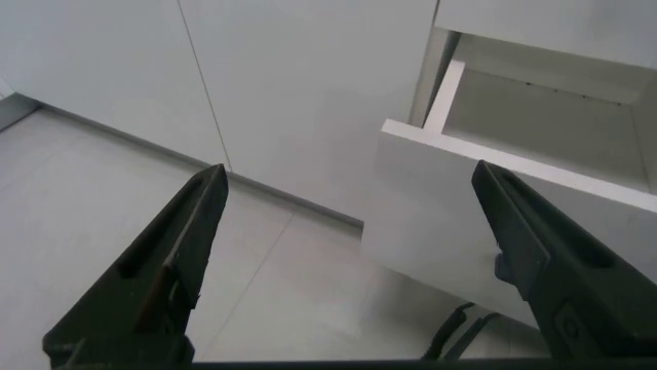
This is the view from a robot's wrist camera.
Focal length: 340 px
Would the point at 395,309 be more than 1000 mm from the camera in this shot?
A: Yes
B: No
B: No
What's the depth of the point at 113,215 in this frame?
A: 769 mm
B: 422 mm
A: 769 mm
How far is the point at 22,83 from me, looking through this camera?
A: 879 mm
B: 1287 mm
A: 879 mm
